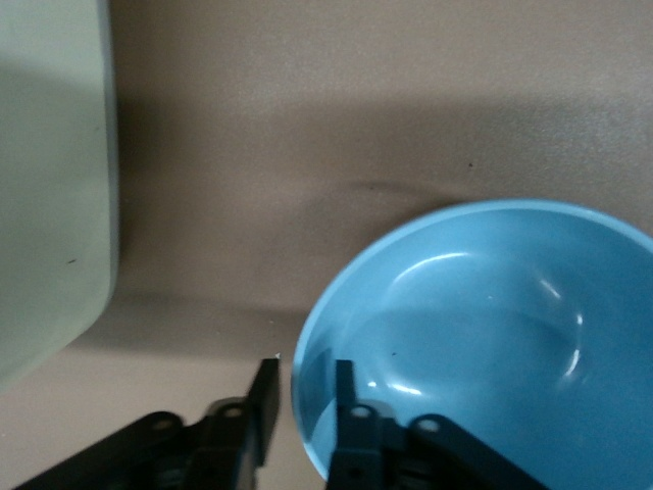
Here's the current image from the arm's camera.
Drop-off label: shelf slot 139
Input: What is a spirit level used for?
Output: It is used to check whether a surface is level or plumb.
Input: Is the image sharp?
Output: No, it looks somewhat soft and grainy.
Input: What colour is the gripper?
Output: Black
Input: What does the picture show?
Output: A black gripper is at the rim of a shiny blue bowl on a beige surface, with a pale, round-cornered object at the left.
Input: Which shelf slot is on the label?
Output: The label says shelf slot 139.
Input: Which of the blue bowl @ 490,338 or pixel 283,374 is the shorter distance from the camera?
Output: The blue bowl @ 490,338
